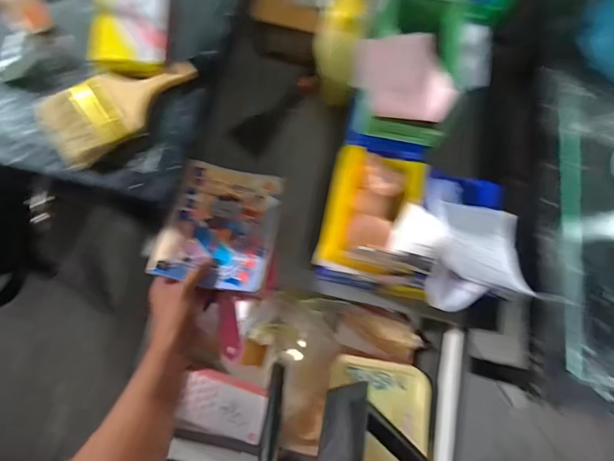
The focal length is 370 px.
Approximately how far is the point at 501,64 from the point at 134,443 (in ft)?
2.841

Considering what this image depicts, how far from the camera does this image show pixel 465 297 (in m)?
0.355

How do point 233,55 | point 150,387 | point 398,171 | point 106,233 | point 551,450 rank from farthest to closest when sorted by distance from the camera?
point 551,450 > point 106,233 > point 233,55 > point 398,171 > point 150,387

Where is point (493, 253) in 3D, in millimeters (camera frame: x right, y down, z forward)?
(227, 27, 465)

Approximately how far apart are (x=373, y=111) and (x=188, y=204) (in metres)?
0.311

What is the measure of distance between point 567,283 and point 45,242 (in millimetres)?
1163

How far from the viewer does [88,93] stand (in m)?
0.453

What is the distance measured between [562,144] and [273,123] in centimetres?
49.6

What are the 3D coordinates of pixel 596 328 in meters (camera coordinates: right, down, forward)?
(0.332, 0.112, 0.447)

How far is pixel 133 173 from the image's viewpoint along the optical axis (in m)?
0.458

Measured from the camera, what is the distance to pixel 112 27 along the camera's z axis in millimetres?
458

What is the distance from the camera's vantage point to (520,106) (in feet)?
2.172

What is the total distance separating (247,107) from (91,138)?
339 millimetres

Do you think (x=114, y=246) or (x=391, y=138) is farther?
(x=114, y=246)

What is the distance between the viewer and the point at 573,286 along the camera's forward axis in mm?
451

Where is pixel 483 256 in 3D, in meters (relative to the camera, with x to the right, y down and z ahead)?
(0.213, 0.030, 0.460)

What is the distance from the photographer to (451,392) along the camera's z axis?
64.1cm

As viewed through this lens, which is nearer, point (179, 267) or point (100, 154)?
point (100, 154)

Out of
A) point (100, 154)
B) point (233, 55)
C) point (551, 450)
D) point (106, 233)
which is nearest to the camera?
point (100, 154)

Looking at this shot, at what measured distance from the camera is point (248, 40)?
0.653 metres

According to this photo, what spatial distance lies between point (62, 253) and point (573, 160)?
1.207 metres

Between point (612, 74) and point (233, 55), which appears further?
point (233, 55)

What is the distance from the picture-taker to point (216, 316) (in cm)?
53.5
